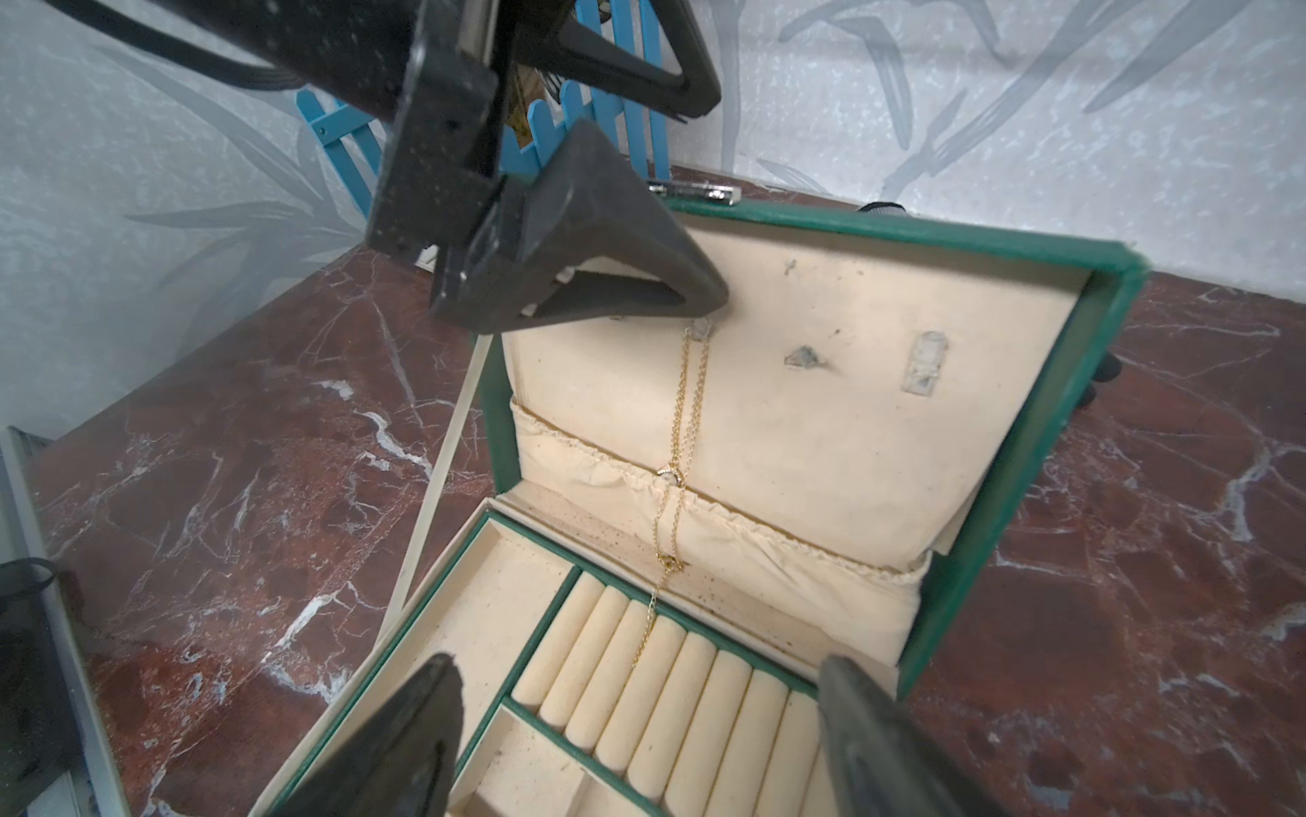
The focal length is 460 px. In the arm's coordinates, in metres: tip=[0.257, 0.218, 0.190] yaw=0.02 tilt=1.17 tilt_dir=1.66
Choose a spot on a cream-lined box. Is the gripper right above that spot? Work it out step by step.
Cream-lined box: at (905, 344)
Going straight down, the gripper lands at: (688, 752)
Error right in the picture: about 0.083 m
Error up in the picture: about 0.085 m
Picture right, in the arm's axes = (cos(yaw), sin(yaw)) = (cos(0.02), sin(0.02)) = (1.000, 0.020)
Picture up, in the arm's axes = (-sin(yaw), cos(yaw)) = (-0.020, 1.000)
Move = error right * picture right + error up * picture up = 0.083 * (1.000, 0.020) + 0.085 * (-0.020, 1.000) = (0.081, 0.087) m
Target = tip + move = (0.257, 0.218) + (0.081, 0.087) = (0.338, 0.305) m
Distance to move = sqrt(0.081^2 + 0.087^2) = 0.119 m
Lined up (within 0.02 m)? 0.119 >= 0.02, so no
